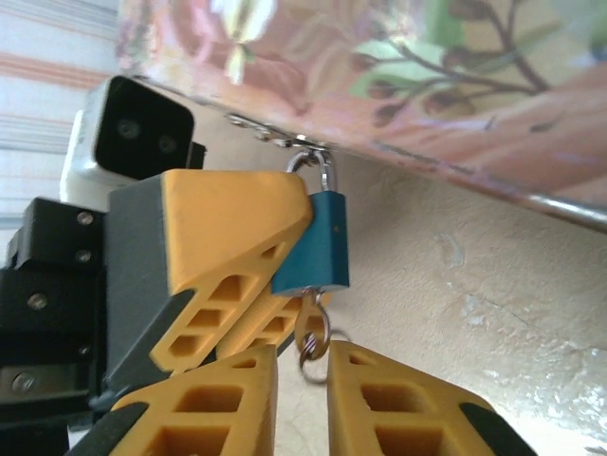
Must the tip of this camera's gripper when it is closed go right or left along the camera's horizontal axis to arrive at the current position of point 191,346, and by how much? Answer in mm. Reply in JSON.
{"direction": "left", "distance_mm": 34}

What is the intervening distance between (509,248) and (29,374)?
5.91 inches

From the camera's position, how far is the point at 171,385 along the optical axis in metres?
0.070

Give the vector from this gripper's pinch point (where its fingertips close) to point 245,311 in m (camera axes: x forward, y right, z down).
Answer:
(0.019, -0.019, -0.010)

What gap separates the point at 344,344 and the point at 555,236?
2.84 inches

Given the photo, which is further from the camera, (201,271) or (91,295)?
(91,295)

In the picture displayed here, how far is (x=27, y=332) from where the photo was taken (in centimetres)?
10.6

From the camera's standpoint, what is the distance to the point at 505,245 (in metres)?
0.120

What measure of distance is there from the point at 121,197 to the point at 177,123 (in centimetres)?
6.7

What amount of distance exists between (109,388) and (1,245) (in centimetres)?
56.6

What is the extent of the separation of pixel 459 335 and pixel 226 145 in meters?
0.209

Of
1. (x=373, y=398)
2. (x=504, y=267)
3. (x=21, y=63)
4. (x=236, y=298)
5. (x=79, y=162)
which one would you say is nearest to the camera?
(x=373, y=398)

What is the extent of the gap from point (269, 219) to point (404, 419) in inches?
2.03

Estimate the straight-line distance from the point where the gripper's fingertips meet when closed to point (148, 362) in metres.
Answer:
0.043

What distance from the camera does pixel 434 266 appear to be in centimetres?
14.1

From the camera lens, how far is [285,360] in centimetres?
22.2

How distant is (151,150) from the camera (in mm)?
156

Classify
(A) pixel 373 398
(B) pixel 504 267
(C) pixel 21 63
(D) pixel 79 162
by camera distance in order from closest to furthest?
(A) pixel 373 398 → (B) pixel 504 267 → (D) pixel 79 162 → (C) pixel 21 63

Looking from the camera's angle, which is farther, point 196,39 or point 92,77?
point 92,77

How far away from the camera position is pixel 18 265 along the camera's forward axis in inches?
4.51

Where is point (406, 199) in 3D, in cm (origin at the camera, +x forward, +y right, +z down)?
(15.0, 4.1, -1.1)

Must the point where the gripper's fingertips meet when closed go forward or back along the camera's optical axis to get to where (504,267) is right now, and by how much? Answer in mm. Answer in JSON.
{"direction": "forward", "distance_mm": 27}

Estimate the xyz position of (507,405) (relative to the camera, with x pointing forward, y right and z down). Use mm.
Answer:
(121, 67, 59)

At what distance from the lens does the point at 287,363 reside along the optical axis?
219mm

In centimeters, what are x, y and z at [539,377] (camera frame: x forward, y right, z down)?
(11.3, 7.2, 4.6)

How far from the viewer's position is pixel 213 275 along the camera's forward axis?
87 millimetres

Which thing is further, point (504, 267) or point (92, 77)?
point (92, 77)
